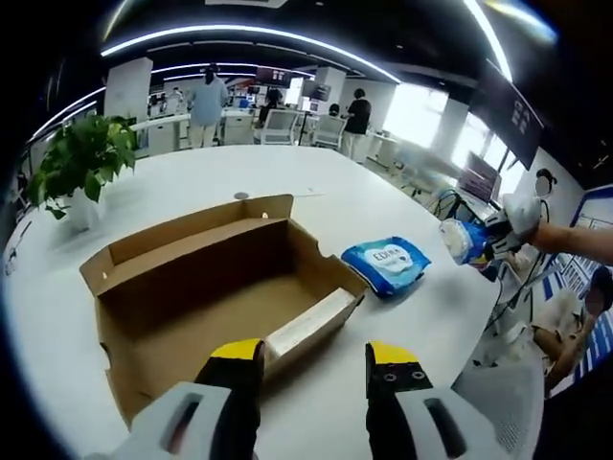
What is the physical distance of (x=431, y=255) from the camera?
1.569 feet

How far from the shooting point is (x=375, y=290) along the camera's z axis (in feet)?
1.052

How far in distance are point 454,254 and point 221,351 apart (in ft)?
1.239

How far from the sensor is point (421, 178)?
240.0cm

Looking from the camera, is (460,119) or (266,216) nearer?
(266,216)

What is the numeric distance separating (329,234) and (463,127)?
452.8 cm

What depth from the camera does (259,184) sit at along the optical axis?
559mm

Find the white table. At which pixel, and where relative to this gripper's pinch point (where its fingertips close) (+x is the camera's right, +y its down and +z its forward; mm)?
(383, 206), offset (230, -195, 511)

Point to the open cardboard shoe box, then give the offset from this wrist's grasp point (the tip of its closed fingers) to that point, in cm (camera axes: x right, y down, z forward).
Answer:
(207, 287), offset (-14.7, 0.2, 12.3)

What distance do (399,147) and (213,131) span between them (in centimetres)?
346.6

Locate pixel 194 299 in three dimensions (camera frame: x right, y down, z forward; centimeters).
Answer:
(-16.8, 6.9, 23.9)

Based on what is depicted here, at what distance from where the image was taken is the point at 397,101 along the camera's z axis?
3553 mm

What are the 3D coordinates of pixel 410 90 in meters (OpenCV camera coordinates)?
(2.205, -3.696, 3.195)

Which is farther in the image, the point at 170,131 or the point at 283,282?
the point at 170,131

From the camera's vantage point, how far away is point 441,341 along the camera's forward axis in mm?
277

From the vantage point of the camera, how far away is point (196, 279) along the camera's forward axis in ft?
0.742

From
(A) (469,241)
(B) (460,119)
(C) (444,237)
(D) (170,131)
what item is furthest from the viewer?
(B) (460,119)

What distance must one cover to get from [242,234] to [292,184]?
40.3 centimetres

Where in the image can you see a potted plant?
(81, 163)

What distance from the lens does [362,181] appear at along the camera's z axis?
783 mm
